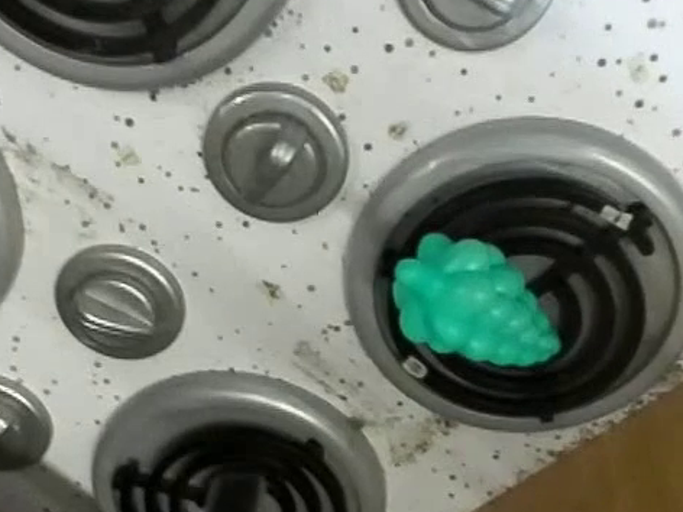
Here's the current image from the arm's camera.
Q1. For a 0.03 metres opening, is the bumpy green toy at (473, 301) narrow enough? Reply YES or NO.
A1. NO

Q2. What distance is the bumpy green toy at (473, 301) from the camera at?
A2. 34.3 centimetres

